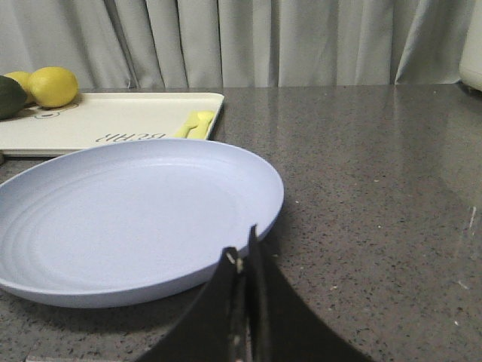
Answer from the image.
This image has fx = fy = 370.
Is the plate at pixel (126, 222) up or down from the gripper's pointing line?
down

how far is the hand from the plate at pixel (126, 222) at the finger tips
about 20.3 centimetres

